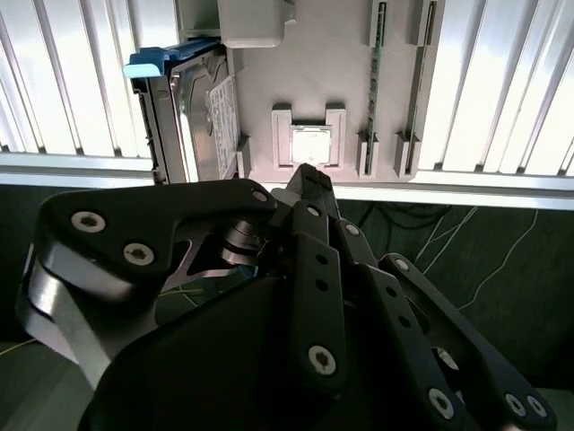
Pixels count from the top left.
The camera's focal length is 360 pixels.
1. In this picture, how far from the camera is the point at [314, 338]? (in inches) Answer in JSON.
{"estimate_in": 2.8}
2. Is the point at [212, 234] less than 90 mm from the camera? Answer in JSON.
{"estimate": false}
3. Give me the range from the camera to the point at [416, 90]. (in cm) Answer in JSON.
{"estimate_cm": 29.9}
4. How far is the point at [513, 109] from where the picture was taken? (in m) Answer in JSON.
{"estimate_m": 0.315}
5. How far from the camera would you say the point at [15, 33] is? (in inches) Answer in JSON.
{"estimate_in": 11.9}
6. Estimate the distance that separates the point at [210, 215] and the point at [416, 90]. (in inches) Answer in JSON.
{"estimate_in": 10.4}
